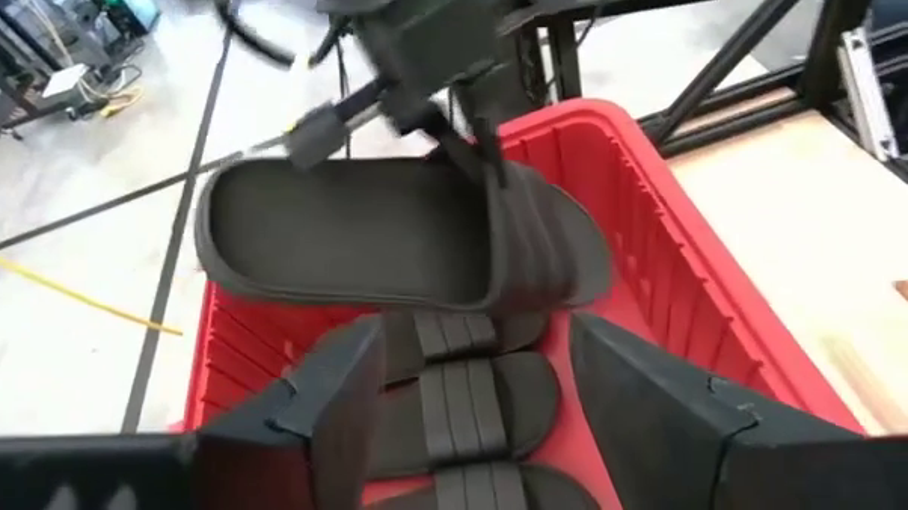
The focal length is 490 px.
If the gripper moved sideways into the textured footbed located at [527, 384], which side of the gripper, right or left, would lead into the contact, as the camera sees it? Right
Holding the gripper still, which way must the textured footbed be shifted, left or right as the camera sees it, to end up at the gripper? Left
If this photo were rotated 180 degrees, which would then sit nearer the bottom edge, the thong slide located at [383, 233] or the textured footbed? The thong slide
